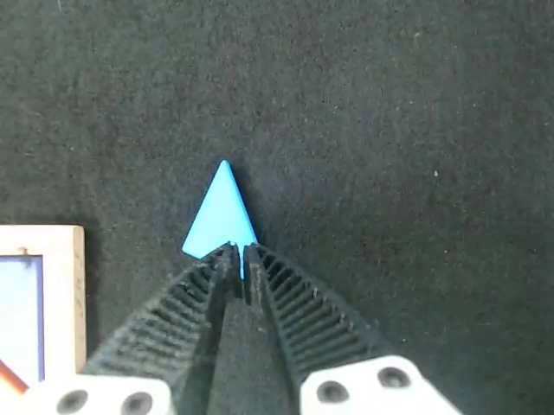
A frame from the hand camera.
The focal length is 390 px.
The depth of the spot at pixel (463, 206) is one hundred forty-six millimetres.
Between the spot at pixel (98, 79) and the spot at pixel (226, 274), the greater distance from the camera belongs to the spot at pixel (98, 79).
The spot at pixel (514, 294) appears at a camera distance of one hundred forty-six millimetres.
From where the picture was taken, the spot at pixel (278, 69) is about one hundred forty-five millimetres away.
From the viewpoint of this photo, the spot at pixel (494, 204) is one hundred forty-six millimetres away.
